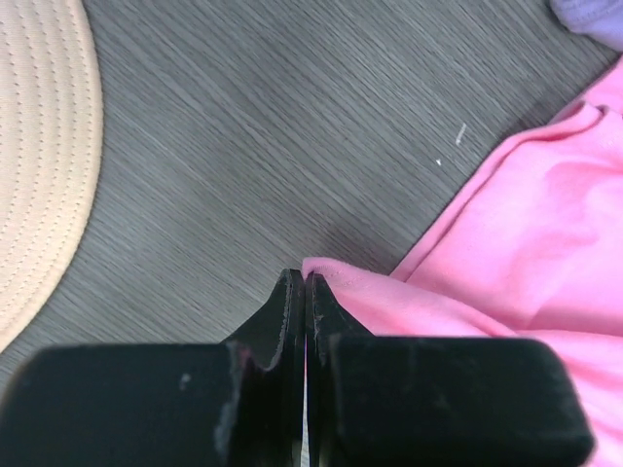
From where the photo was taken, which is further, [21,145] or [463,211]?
[463,211]

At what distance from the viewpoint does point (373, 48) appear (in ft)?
0.596

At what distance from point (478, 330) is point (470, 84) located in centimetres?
12.7

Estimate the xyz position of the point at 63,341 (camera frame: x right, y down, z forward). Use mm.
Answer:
(-127, 54, 192)

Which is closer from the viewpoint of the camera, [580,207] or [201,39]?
[201,39]

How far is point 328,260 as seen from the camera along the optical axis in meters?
0.193

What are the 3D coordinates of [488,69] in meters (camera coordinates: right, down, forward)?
(0.087, -0.083, 0.188)

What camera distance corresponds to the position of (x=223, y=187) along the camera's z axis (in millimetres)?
187

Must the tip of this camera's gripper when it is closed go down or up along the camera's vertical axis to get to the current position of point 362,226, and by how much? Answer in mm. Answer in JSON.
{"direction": "up", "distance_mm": 23}

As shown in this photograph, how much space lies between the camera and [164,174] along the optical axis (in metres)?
0.183

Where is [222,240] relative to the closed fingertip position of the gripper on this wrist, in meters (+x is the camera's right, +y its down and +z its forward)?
(-0.042, -0.016, 0.042)

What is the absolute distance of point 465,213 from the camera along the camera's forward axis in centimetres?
19.8

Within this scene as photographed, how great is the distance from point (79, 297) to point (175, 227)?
0.060 metres

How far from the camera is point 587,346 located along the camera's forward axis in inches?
8.24

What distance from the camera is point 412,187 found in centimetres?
19.5

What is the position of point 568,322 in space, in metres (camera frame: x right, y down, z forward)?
(0.143, 0.048, 0.211)

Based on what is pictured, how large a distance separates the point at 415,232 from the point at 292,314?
119mm

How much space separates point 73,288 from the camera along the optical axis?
188 mm

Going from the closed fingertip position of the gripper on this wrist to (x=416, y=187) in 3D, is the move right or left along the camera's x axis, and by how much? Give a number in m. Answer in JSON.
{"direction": "right", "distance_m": 0.056}

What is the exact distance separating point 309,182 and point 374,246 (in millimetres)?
47

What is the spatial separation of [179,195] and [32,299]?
88 millimetres

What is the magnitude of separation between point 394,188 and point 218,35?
0.363ft

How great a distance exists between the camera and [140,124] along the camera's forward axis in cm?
17.8

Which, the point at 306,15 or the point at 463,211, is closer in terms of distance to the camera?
the point at 306,15

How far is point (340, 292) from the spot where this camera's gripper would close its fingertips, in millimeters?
51
